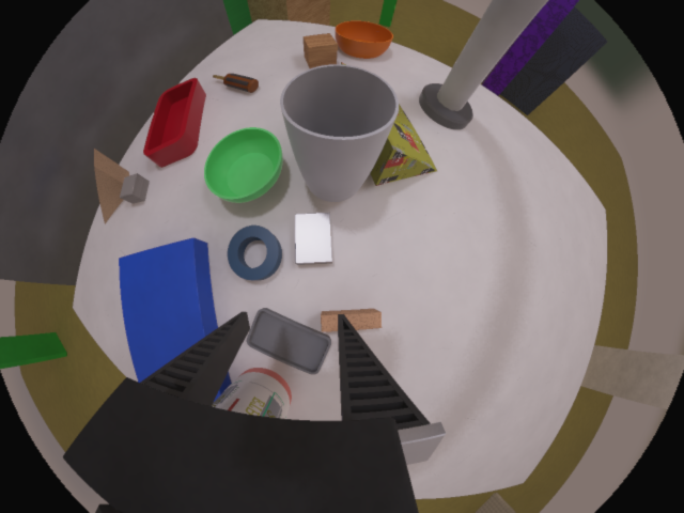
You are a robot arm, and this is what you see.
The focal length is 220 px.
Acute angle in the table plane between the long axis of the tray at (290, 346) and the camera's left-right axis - 23 deg
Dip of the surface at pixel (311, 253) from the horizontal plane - 0 deg
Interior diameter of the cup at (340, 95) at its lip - 7.7 centimeters
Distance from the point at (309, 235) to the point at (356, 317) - 9.2 centimeters
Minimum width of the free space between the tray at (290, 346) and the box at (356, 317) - 0.7 centimeters
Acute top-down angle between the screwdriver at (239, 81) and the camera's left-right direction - 31 deg
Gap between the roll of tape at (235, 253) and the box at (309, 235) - 1.6 centimeters
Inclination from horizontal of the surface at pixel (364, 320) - 1 deg
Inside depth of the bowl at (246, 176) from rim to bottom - 3.1 centimeters
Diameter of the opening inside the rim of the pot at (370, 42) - 9.8 centimeters
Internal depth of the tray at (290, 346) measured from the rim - 0.8 centimeters
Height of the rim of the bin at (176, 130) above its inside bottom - 2.9 centimeters
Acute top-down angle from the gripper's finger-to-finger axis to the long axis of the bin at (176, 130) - 79 deg
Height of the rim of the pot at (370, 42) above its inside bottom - 4.1 centimeters
